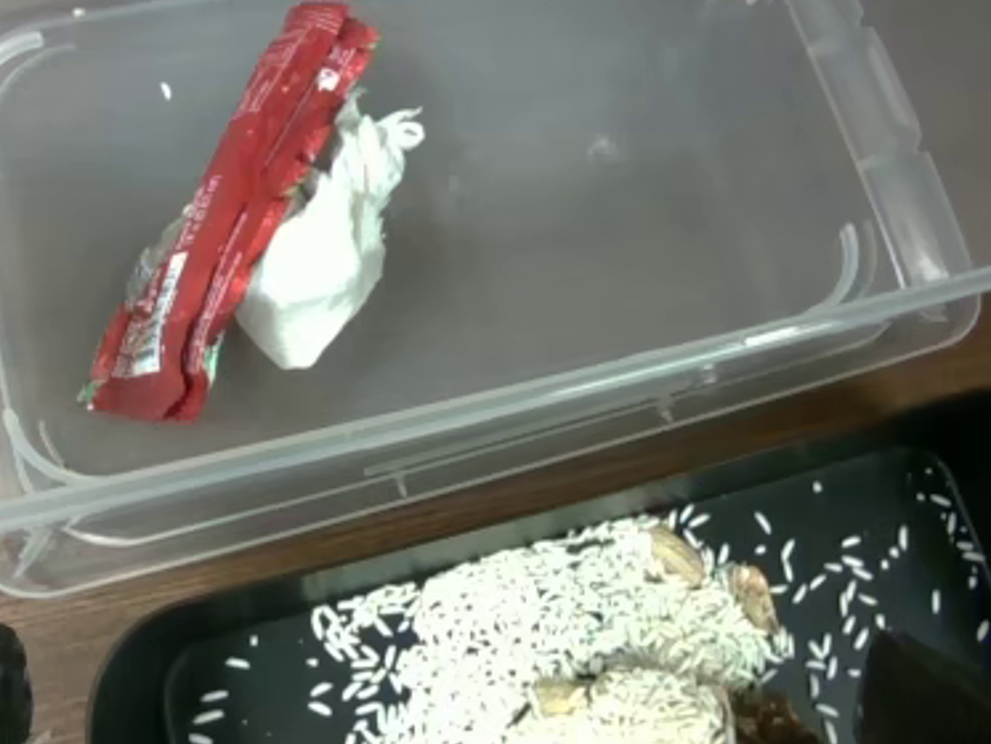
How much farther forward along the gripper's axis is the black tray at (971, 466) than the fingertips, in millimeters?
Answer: That'd be 154 mm.
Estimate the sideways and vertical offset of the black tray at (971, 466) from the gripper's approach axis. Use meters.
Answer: It's 0.161 m to the right and 0.070 m down in the gripper's frame.
